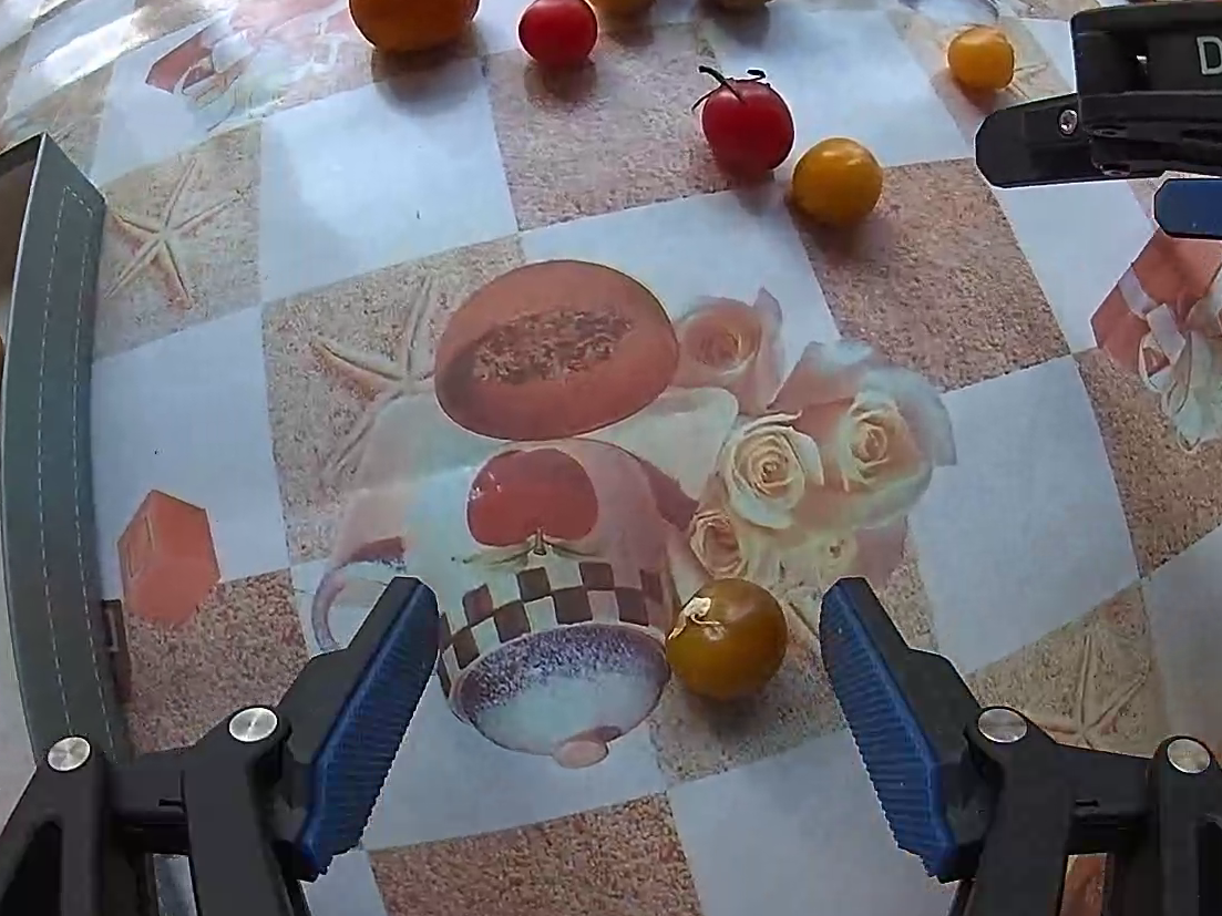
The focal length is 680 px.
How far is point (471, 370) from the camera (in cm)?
14.6
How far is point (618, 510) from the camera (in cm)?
13.9
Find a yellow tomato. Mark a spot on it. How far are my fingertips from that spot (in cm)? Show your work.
Where the fingertips would meet: pixel (626, 587), depth ≈ 13.1 cm
Yellow tomato: pixel (726, 640), depth ≈ 11.4 cm
Ahead = object depth - fingertip depth = 11.4 - 13.1 = -1.7 cm
Right of the fingertips ≈ 1.7 cm
Down from the fingertips ≈ 0.5 cm
Straight-line distance = sqrt(ahead^2 + right^2 + down^2) = sqrt((-1.7)^2 + 1.7^2 + 0.5^2) = 2.5 cm
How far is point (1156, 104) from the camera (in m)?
0.072
